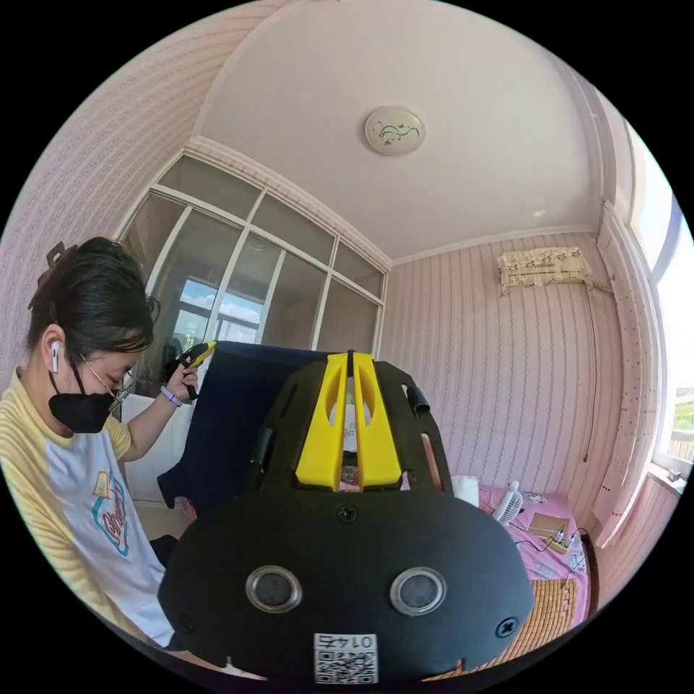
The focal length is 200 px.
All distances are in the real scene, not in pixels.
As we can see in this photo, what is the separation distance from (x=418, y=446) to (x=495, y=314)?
6.882 ft

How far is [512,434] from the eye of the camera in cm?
133.1

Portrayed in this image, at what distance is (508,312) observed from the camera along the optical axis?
1.496 m

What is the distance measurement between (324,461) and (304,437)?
1.2cm

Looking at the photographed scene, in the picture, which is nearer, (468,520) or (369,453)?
(468,520)

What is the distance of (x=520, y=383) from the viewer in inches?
53.13

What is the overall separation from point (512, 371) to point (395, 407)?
196.4cm

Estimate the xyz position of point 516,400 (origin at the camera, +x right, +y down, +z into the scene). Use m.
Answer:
(1.459, 0.402, 1.362)

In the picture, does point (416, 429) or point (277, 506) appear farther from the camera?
point (416, 429)

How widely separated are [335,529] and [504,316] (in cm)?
211.1

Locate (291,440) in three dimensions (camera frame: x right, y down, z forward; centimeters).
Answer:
(-2.0, 3.1, 6.8)

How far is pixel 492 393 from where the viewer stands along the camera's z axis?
154.7 centimetres

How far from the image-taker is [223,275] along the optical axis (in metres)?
1.506

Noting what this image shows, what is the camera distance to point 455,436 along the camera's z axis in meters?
1.766

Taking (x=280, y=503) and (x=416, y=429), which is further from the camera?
(x=416, y=429)

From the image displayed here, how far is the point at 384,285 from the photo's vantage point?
2.711 metres

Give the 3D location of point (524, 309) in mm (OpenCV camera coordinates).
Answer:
(1581, -404, 1374)

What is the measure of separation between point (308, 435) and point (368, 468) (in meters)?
0.025

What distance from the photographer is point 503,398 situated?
1461 millimetres

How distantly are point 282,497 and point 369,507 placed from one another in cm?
2.4

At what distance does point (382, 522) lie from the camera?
4.1 centimetres
